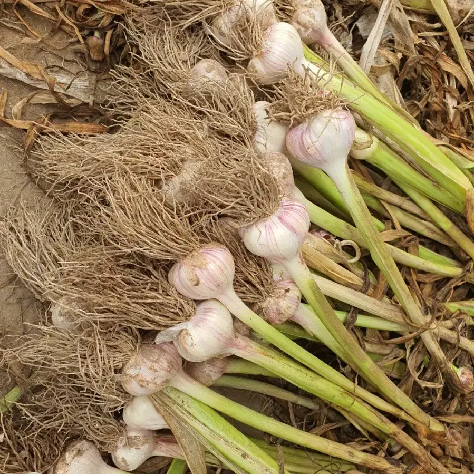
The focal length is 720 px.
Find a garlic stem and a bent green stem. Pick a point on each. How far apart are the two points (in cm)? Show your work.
Garlic stem: at (395, 252), depth ≈ 58.3 cm
Bent green stem: at (386, 270), depth ≈ 55.8 cm
Offset in the image plane ≈ 1.9 cm
Depth offset = 58.3 − 55.8 = 2.5 cm
Straight-line distance = √(offset in the image plane² + depth offset²) = √(1.9² + 2.5²) = 3.1 cm
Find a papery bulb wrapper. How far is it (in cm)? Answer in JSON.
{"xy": [323, 139], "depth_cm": 51.2}
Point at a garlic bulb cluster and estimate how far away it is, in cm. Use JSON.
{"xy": [204, 333], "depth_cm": 50.1}
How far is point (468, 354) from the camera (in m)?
0.610
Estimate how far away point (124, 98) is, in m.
0.571
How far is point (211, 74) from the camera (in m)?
0.551
